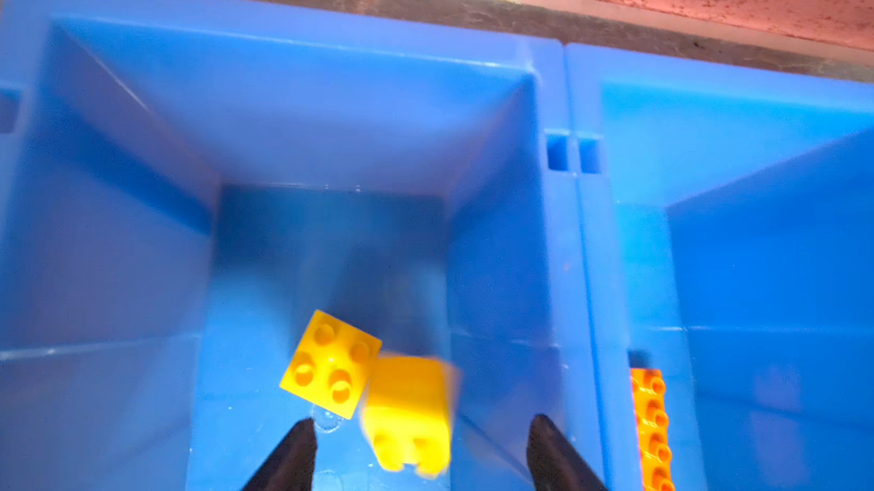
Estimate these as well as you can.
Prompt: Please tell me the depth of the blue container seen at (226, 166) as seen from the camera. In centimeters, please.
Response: 16.9 cm

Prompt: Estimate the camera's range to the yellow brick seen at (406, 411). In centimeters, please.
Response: 14.5 cm

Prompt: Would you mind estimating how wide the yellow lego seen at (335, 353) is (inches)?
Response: 1.2 in

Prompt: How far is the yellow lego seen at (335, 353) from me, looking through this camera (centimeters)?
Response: 14.9 cm

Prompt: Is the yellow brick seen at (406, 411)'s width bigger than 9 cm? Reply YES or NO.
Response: NO

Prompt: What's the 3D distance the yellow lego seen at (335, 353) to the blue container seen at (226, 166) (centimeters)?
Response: 9.7 cm

